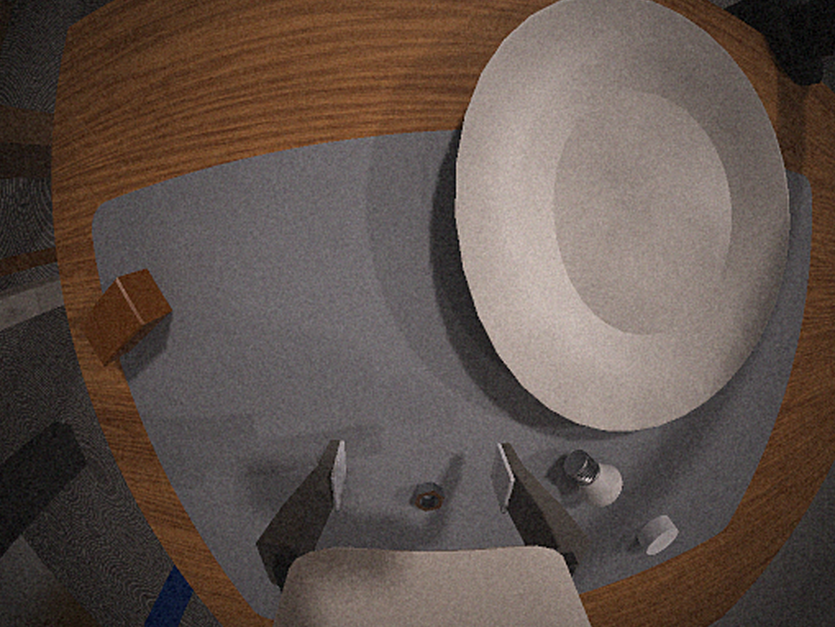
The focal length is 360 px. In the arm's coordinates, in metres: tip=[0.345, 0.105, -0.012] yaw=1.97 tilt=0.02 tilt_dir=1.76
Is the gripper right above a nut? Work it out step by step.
Nut: pixel (428, 501)
Spot straight below the gripper: (416, 416)
Gap right in the image ~ 0.011 m
Gap up in the image ~ -0.060 m
Image right, in the arm's axes = (cos(yaw), sin(yaw)) = (cos(1.97), sin(1.97)) = (-0.389, 0.921)
Image up, in the arm's axes = (-sin(yaw), cos(yaw)) = (-0.921, -0.389)
Move = gap right * image right + gap up * image up = 0.011 * (-0.389, 0.921) + (-0.060) * (-0.921, -0.389) = (0.051, 0.033) m
Goal = tip + move = (0.345, 0.105) + (0.051, 0.033) = (0.396, 0.138) m
Distance to move = sqrt(0.051**2 + 0.033**2) = 0.061 m
Lined up (within 0.02 m)? 0.061 >= 0.02, so no
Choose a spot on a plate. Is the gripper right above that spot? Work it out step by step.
Plate: pixel (620, 210)
Spot straight below the gripper: (416, 416)
Gap right in the image ~ 0.096 m
Gap up in the image ~ 0.112 m
Image right, in the arm's axes = (cos(yaw), sin(yaw)) = (cos(1.97), sin(1.97)) = (-0.389, 0.921)
Image up, in the arm's axes = (-sin(yaw), cos(yaw)) = (-0.921, -0.389)
Move = gap right * image right + gap up * image up = 0.096 * (-0.389, 0.921) + 0.112 * (-0.921, -0.389) = (-0.140, 0.045) m
Goal = tip + move = (0.345, 0.105) + (-0.140, 0.045) = (0.205, 0.150) m
Distance to move = sqrt((-0.140)**2 + 0.045**2) = 0.147 m
Lined up (within 0.02 m)? 0.147 >= 0.02, so no
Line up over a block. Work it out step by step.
Block: pixel (125, 315)
Spot straight below the gripper: (416, 416)
Gap right in the image ~ -0.143 m
Gap up in the image ~ 0.058 m
Image right, in the arm's axes = (cos(yaw), sin(yaw)) = (cos(1.97), sin(1.97)) = (-0.389, 0.921)
Image up, in the arm's axes = (-sin(yaw), cos(yaw)) = (-0.921, -0.389)
Move = gap right * image right + gap up * image up = -0.143 * (-0.389, 0.921) + 0.058 * (-0.921, -0.389) = (0.002, -0.154) m
Goal = tip + move = (0.345, 0.105) + (0.002, -0.154) = (0.347, -0.049) m
Distance to move = sqrt(0.002**2 + (-0.154)**2) = 0.154 m
Already lined up (within 0.02 m)? 0.154 >= 0.02, so no
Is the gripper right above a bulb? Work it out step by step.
Bulb: pixel (594, 478)
Spot straight below the gripper: (416, 416)
Gap right in the image ~ 0.105 m
Gap up in the image ~ -0.034 m
Image right, in the arm's axes = (cos(yaw), sin(yaw)) = (cos(1.97), sin(1.97)) = (-0.389, 0.921)
Image up, in the arm's axes = (-sin(yaw), cos(yaw)) = (-0.921, -0.389)
Move = gap right * image right + gap up * image up = 0.105 * (-0.389, 0.921) + (-0.034) * (-0.921, -0.389) = (-0.010, 0.110) m
Goal = tip + move = (0.345, 0.105) + (-0.010, 0.110) = (0.335, 0.215) m
Distance to move = sqrt((-0.010)**2 + 0.110**2) = 0.110 m
Lined up (within 0.02 m)? 0.110 >= 0.02, so no
